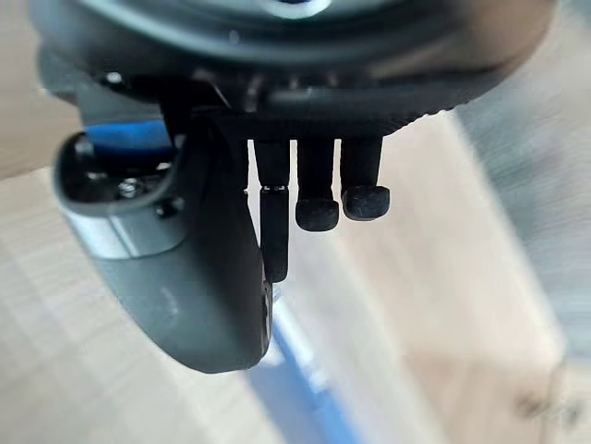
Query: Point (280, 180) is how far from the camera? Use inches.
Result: 5.2 in
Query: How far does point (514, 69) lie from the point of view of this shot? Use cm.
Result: 6.4 cm
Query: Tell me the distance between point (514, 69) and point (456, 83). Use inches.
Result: 0.7 in
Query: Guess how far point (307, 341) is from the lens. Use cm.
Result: 37.2 cm
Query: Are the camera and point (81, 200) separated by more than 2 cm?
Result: yes
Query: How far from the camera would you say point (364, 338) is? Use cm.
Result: 29.9 cm
